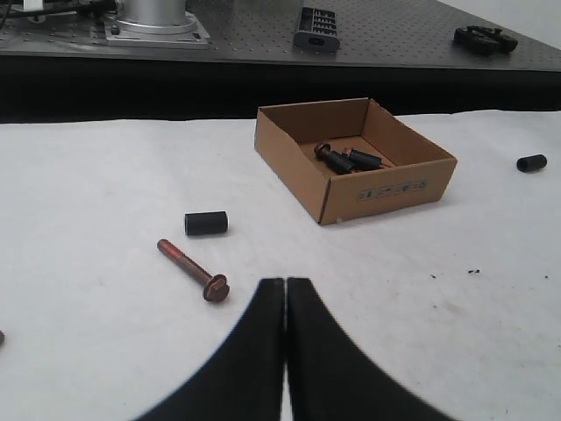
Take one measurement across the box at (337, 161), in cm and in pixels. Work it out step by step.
Real size: about 17.7 cm
Edges: (271, 167), (448, 152)
Apparent size = sqrt((448 - 271)^2 + (167 - 152)^2) = 178 px
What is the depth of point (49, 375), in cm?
23.9
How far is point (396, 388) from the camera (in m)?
0.07
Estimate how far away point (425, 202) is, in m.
0.43
